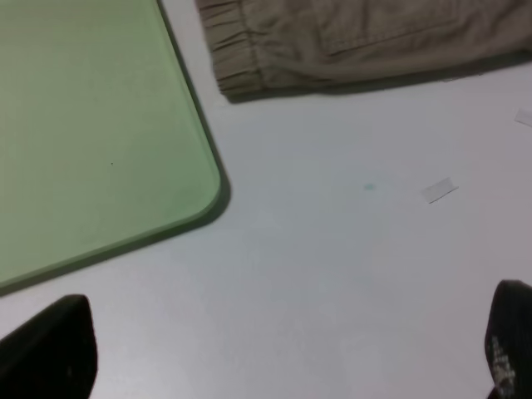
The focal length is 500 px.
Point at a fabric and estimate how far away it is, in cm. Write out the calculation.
Pixel: (268, 45)
Edge pixels: (209, 48), (524, 48)
Apparent size = 524 - 209 = 315 px
Physical size ≈ 29.1 cm
Distance = focal length * physical size / apparent size = 500 * 29.1 / 315 = 46.2 cm
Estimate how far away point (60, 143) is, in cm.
46.5
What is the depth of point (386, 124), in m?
0.450
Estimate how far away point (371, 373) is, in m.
0.341
